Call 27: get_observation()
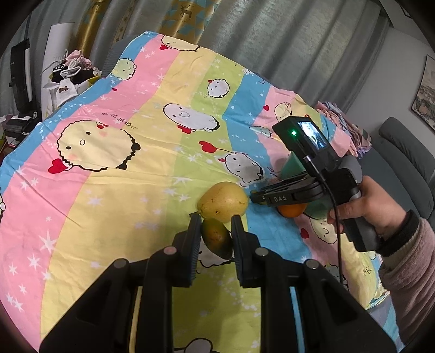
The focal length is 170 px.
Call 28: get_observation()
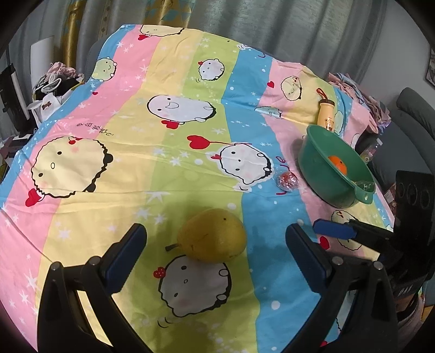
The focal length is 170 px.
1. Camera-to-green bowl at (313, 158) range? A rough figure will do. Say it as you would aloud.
Twenty-six centimetres
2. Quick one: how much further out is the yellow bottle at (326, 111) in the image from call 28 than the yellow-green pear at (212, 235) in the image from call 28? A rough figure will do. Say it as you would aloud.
Thirty-four centimetres
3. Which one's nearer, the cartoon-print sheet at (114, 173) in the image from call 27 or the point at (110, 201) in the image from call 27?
The point at (110, 201) in the image from call 27
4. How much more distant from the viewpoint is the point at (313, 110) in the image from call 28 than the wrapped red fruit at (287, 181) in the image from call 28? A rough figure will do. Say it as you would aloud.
Twenty-seven centimetres
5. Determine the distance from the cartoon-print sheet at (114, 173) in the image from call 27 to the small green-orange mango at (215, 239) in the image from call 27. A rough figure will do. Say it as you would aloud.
Eighteen centimetres
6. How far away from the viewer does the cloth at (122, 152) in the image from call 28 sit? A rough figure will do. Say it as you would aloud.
Twenty-two centimetres
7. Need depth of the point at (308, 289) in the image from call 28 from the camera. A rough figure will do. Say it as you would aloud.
Fifteen centimetres
